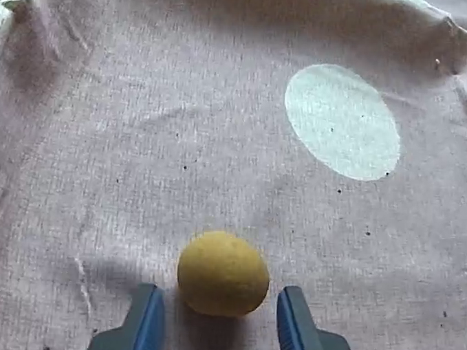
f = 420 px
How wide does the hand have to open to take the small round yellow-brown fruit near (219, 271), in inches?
1 in
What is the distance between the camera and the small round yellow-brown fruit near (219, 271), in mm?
115 mm
